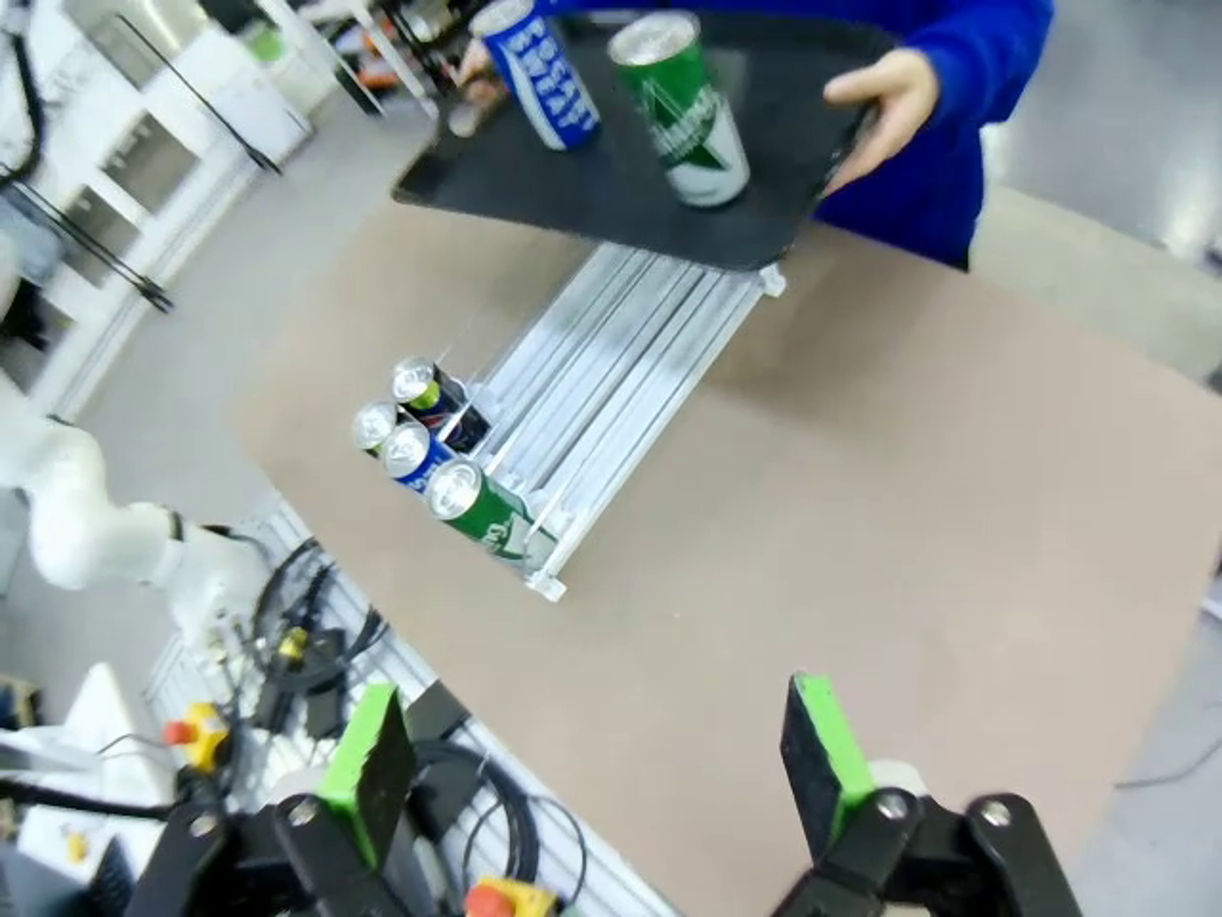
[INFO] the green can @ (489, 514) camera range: 52.8 cm
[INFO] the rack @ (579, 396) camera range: 68.7 cm
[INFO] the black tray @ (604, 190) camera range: 53.0 cm
